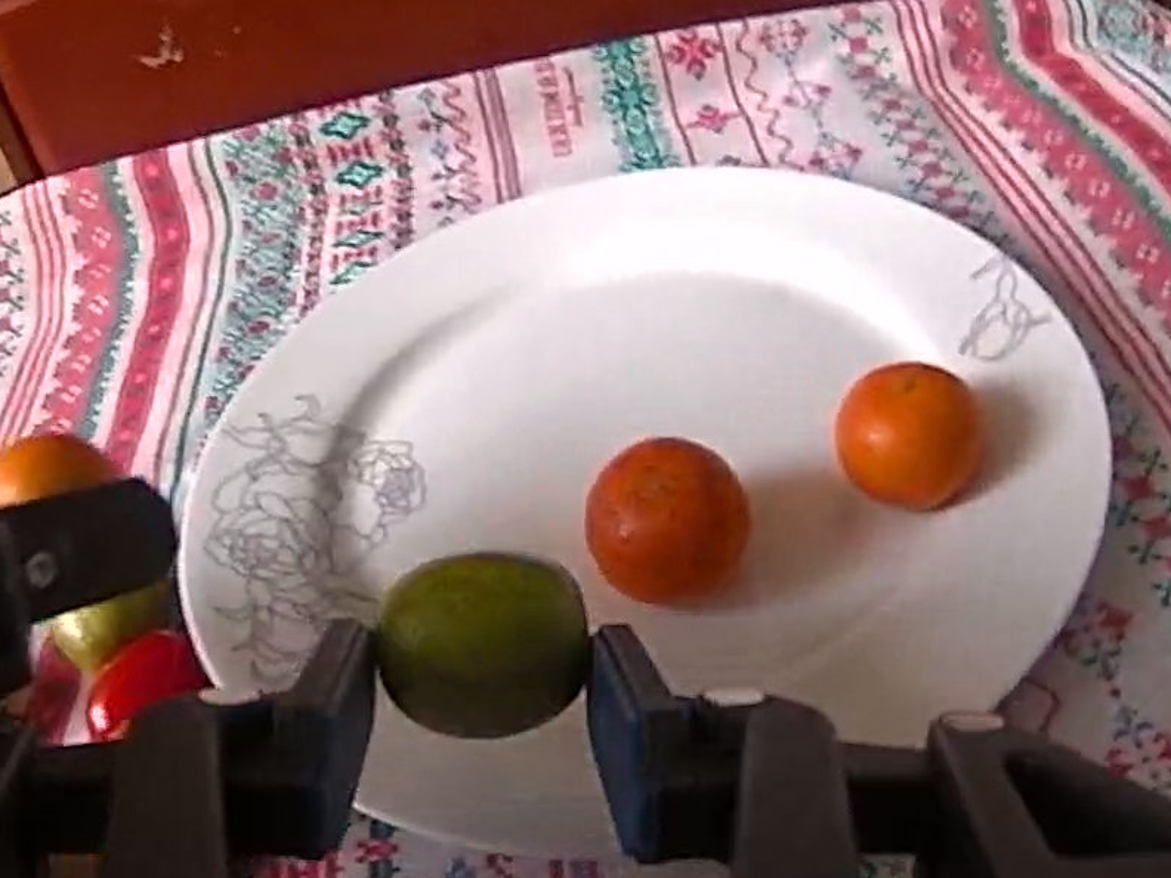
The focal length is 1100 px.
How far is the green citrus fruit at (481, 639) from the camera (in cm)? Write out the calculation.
Real size ~ 2.3 cm
Edge pixels: (475, 553), (489, 739)
Apparent size = sqrt((489 - 475)**2 + (739 - 553)**2) = 187 px
Distance from the camera = focal length * real size / apparent size = 1100 * 2.3 / 187 = 13.5 cm
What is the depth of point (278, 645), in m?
0.216
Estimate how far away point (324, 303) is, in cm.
30.5
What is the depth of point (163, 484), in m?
0.285
